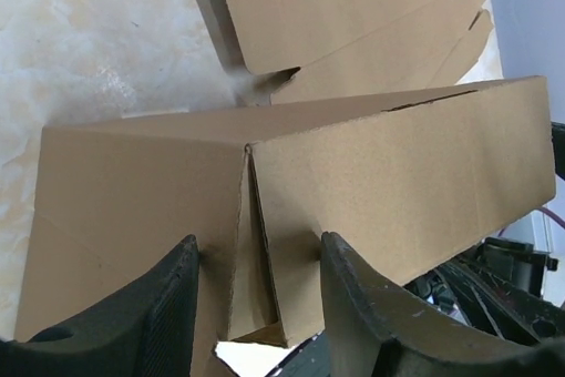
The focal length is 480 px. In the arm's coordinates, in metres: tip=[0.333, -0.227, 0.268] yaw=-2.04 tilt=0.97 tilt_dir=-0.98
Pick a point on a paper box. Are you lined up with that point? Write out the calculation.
Paper box: at (409, 170)
Where the gripper would land if lowered straight down: (262, 244)
Offset right in the picture ≈ 0.061 m
Offset up in the picture ≈ 0.022 m
Picture right, in the arm's axes = (cos(yaw), sin(yaw)) = (cos(-2.04), sin(-2.04)) = (-0.452, -0.892)
Picture up, in the arm's axes = (-sin(yaw), cos(yaw)) = (0.892, -0.452)
Move = offset right × picture right + offset up × picture up = 0.061 × (-0.452, -0.892) + 0.022 × (0.892, -0.452) = (-0.008, -0.064) m
Target = tip + move = (0.333, -0.227) + (-0.008, -0.064) = (0.325, -0.291) m
Distance to move = √((-0.008)² + (-0.064)²) = 0.064 m
Lined up (within 0.02 m)? 0.064 ≥ 0.02, so no
